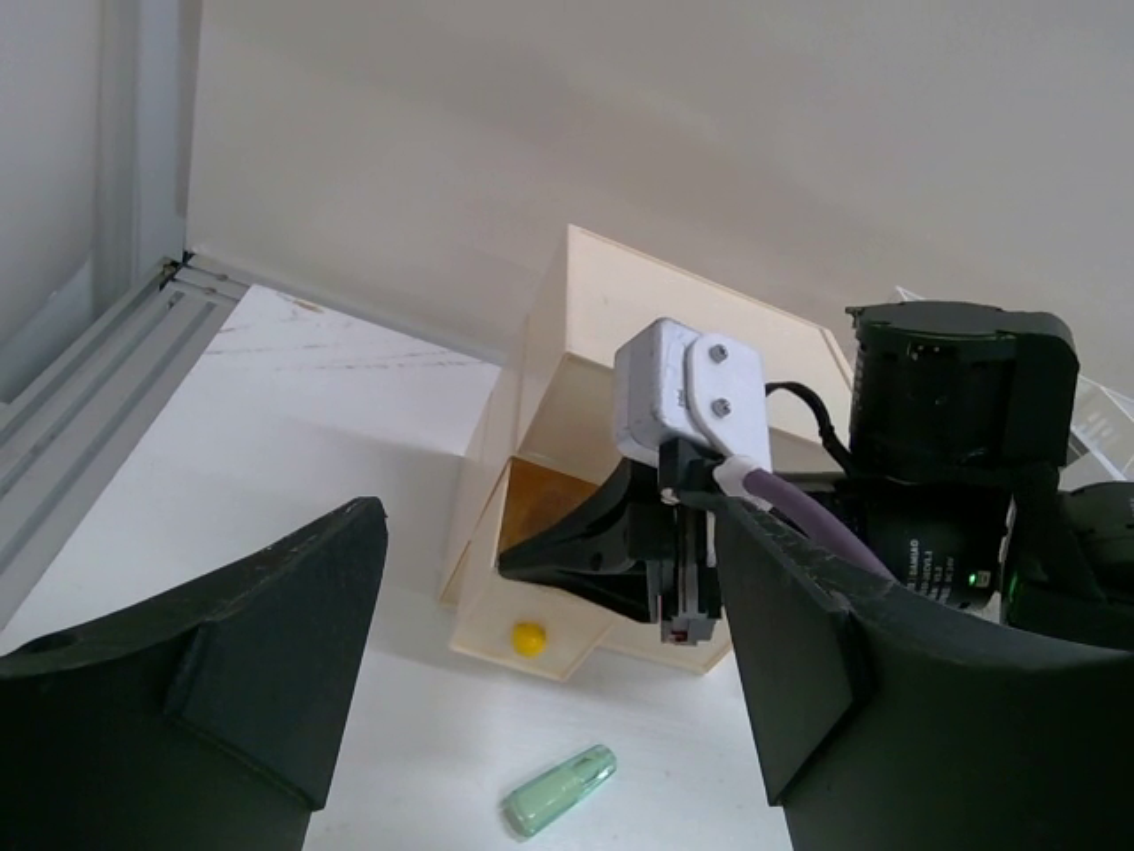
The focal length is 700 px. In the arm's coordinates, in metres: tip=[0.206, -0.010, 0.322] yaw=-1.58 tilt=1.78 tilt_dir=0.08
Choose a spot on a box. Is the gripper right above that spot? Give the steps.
Box: pixel (541, 447)
Where the gripper would land: below the image
Offset right in the image ≈ 0.048 m
Offset up in the image ≈ 0.209 m
Image right, in the arm's axes = (cos(yaw), sin(yaw)) = (cos(-1.58), sin(-1.58)) = (-0.009, -1.000)
Image up, in the arm's axes = (-sin(yaw), cos(yaw)) = (1.000, -0.009)
Move = offset right × image right + offset up × image up = 0.048 × (-0.009, -1.000) + 0.209 × (1.000, -0.009) = (0.209, -0.050) m
Goal = tip + move = (0.206, -0.010) + (0.209, -0.050) = (0.415, -0.060) m
Distance to move = √(0.209² + (-0.050)²) = 0.215 m
Lined up (within 0.02 m)? 0.215 ≥ 0.02, so no
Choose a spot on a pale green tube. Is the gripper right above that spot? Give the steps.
Pale green tube: pixel (560, 788)
Where the gripper would land: below the image
Offset right in the image ≈ 0.130 m
Offset up in the image ≈ 0.098 m
Image right, in the arm's axes = (cos(yaw), sin(yaw)) = (cos(-1.58), sin(-1.58)) = (-0.009, -1.000)
Image up, in the arm's axes = (-sin(yaw), cos(yaw)) = (1.000, -0.009)
Move = offset right × image right + offset up × image up = 0.130 × (-0.009, -1.000) + 0.098 × (1.000, -0.009) = (0.097, -0.131) m
Goal = tip + move = (0.206, -0.010) + (0.097, -0.131) = (0.303, -0.141) m
Distance to move = √(0.097² + (-0.131)²) = 0.163 m
Lined up (within 0.02 m)? 0.163 ≥ 0.02, so no
